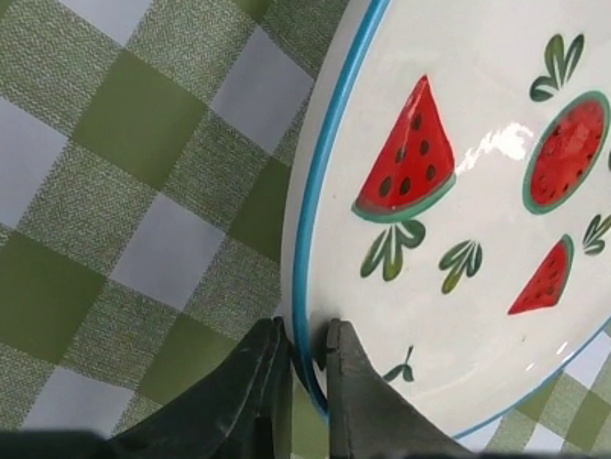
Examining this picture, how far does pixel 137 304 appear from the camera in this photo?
0.156 metres

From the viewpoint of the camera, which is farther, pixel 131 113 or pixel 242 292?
pixel 242 292

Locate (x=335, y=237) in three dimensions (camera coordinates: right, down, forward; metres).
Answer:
(0.007, 0.002, 0.133)

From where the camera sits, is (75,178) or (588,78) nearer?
(75,178)

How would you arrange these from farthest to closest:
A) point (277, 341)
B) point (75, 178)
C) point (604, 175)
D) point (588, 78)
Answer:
point (604, 175), point (588, 78), point (75, 178), point (277, 341)

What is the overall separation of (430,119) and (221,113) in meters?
0.055

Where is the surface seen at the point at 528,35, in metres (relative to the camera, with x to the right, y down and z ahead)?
(0.053, -0.046, 0.141)

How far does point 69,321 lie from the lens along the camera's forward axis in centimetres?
14.9

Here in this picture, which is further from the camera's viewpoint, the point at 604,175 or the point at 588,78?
the point at 604,175

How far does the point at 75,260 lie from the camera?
0.482ft

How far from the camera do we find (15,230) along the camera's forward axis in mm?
140

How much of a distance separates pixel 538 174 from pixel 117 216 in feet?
0.389

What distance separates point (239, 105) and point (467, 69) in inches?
2.32

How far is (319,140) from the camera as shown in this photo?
0.113 m

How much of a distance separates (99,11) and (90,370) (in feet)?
0.287

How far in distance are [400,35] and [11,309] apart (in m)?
0.108

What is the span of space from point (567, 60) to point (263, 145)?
3.29 inches

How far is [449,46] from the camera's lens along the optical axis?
0.419 ft

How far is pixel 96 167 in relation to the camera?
5.73 inches

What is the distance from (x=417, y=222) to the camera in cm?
15.1

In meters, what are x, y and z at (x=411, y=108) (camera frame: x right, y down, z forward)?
(0.023, -0.026, 0.129)

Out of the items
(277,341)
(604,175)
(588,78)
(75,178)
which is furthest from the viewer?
(604,175)

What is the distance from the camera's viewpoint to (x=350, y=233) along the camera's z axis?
0.136 m
